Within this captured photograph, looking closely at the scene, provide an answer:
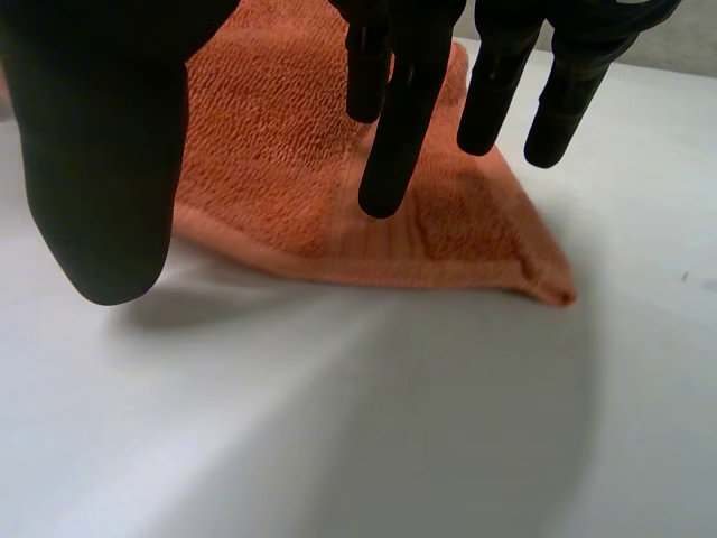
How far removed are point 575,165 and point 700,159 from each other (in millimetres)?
77

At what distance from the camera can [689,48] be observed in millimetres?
505

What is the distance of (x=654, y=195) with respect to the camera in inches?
7.41

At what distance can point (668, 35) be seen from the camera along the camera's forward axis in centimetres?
51.1

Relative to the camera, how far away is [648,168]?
0.699 feet

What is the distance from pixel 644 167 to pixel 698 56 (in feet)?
1.409

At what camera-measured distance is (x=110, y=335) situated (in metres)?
0.123

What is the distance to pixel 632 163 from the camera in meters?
0.220

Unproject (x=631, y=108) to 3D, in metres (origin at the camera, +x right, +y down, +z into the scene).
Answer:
(0.203, -0.115, 0.320)

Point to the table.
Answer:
(392, 437)

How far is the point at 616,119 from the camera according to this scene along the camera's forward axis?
0.289 meters

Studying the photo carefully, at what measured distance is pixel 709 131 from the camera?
0.282 m

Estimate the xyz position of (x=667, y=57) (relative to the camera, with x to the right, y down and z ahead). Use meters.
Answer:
(0.372, -0.247, 0.520)

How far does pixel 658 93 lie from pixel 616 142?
0.193 metres
